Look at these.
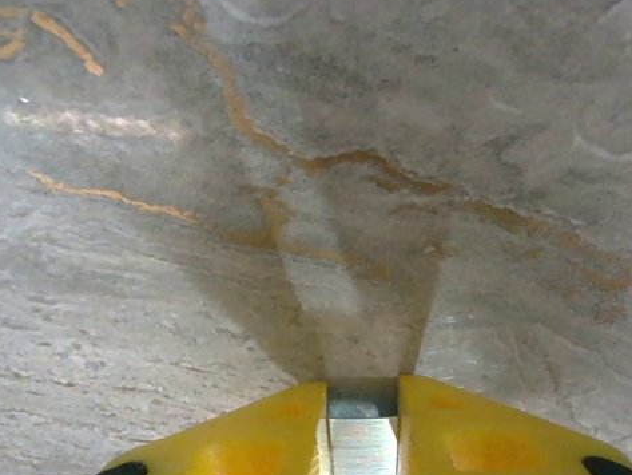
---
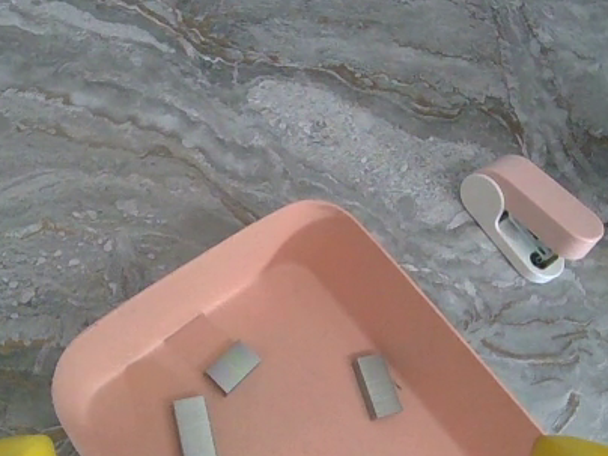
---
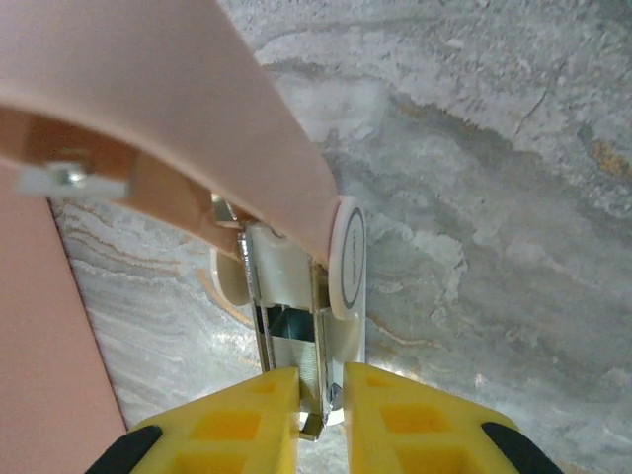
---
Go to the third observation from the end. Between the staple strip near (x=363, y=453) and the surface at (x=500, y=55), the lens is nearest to the surface at (x=500, y=55).
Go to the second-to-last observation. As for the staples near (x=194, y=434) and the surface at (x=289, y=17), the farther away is the surface at (x=289, y=17).
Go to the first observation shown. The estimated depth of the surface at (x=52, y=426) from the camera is 10.6cm.
